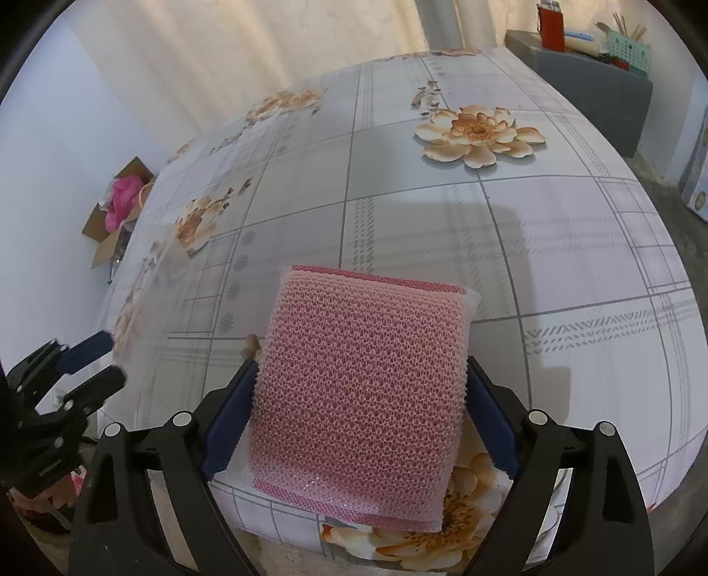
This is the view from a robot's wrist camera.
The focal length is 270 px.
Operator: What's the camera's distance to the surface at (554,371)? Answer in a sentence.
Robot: The surface at (554,371) lies at roughly 0.093 meters from the camera.
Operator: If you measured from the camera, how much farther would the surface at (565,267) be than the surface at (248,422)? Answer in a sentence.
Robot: Taking the surface at (248,422) as the reference, the surface at (565,267) is farther away by 0.023 meters.
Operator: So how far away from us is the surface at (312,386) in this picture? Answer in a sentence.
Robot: Seen from the camera, the surface at (312,386) lies at a depth of 0.090 meters.
